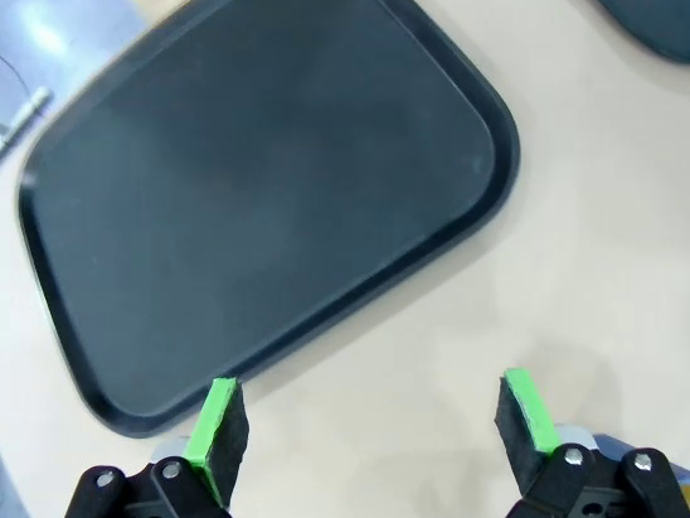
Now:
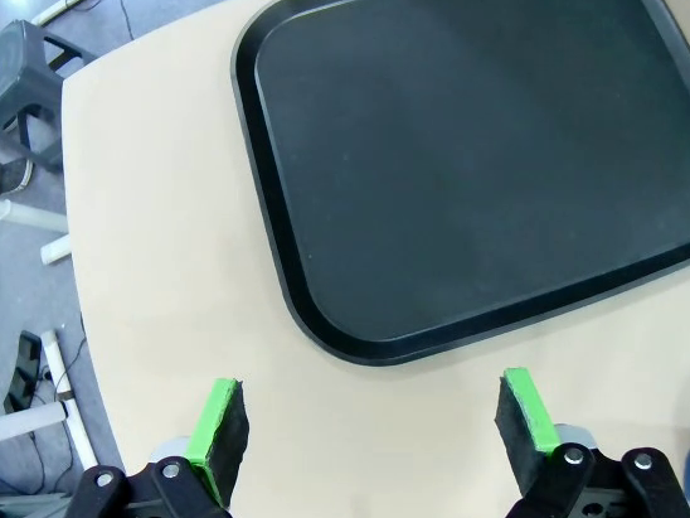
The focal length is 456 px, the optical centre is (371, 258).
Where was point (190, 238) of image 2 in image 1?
[27, 355]
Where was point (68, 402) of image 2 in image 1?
hidden
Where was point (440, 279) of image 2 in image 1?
[180, 346]
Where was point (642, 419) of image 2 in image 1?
[445, 444]
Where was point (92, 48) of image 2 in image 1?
hidden
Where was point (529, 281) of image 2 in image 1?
[256, 327]
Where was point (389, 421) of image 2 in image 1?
hidden
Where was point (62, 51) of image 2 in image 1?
hidden
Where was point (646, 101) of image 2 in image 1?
[359, 84]
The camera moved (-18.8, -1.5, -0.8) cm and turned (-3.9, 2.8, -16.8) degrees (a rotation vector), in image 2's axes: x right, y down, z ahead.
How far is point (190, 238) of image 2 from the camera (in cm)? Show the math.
Same point in image 1: (27, 355)
Lens distortion: too large to triangulate
Depth by eye ≈ 29.3 cm
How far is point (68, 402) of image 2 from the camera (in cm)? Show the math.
Same point in image 1: hidden, so can't triangulate
Depth by eye ≈ 113.1 cm
